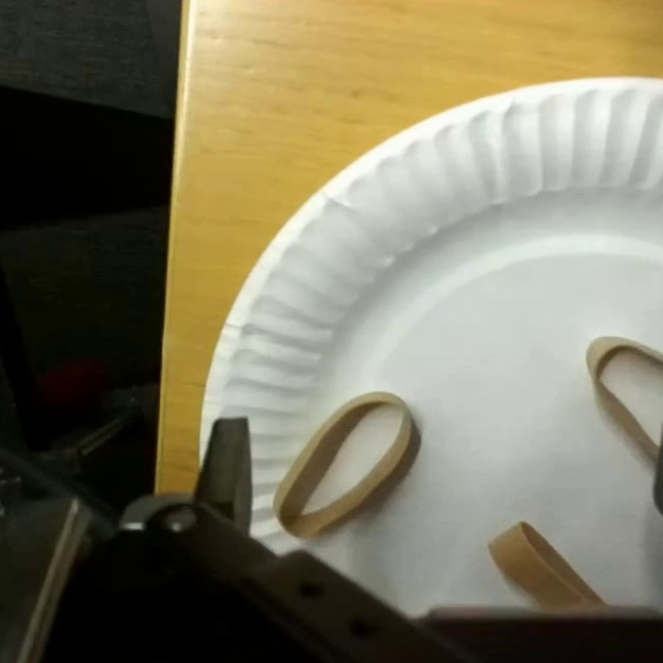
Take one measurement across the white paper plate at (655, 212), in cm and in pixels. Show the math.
Physical size ≈ 14.8 cm
Opposite edges: (586, 577), (606, 79)
Size in the image = √((606 - 586)² + (577 - 79)²) = 498 px
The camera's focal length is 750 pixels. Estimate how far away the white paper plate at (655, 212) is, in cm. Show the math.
Distance from the camera = focal length × physical size / size in the image = 750 × 14.8 / 498 = 22.3 cm
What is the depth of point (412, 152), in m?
0.208
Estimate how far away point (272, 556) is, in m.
0.100
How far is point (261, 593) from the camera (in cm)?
9.1
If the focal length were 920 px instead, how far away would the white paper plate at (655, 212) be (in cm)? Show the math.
Distance from the camera = focal length × physical size / size in the image = 920 × 14.8 / 498 = 27.3 cm
